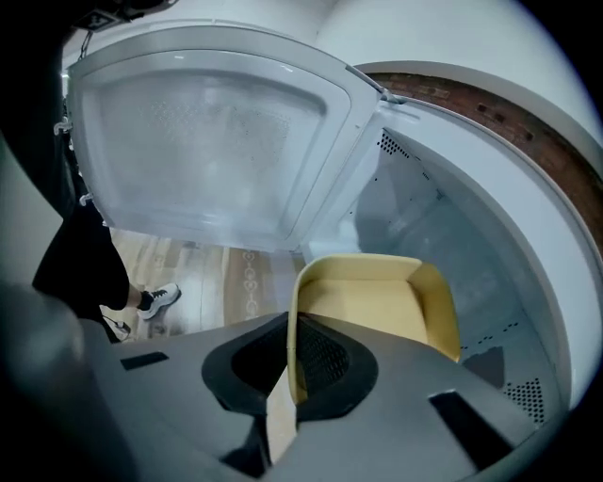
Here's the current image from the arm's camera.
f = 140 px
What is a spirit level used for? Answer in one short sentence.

A spirit level is used to check whether a surface is level or upright.

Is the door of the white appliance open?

Yes, the appliance's door is open.

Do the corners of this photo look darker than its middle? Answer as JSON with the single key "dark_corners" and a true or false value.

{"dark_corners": true}

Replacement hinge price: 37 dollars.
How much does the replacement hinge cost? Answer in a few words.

37 dollars

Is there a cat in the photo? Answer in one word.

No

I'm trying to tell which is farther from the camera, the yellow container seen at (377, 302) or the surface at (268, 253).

surface at (268, 253)

